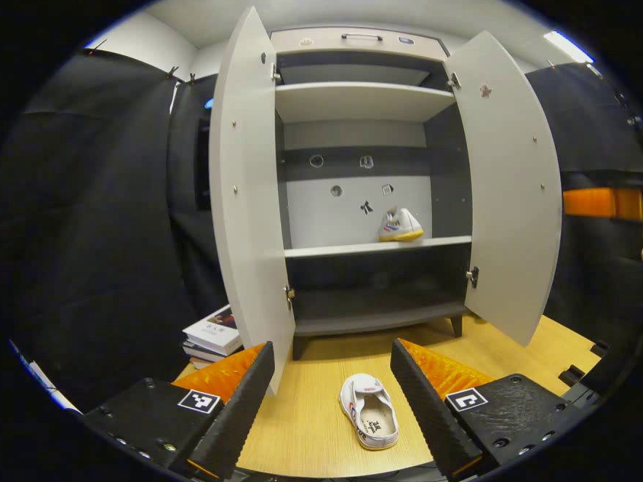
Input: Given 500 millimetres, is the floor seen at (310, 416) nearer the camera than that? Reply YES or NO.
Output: YES.
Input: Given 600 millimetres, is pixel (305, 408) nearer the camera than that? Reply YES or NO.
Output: YES.
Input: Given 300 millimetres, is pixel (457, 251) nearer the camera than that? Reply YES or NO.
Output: NO.
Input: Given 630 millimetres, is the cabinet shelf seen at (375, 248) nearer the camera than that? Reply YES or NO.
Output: YES.
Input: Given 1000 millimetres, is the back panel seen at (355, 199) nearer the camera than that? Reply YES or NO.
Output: YES.
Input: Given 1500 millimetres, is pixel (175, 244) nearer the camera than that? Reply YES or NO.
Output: YES.
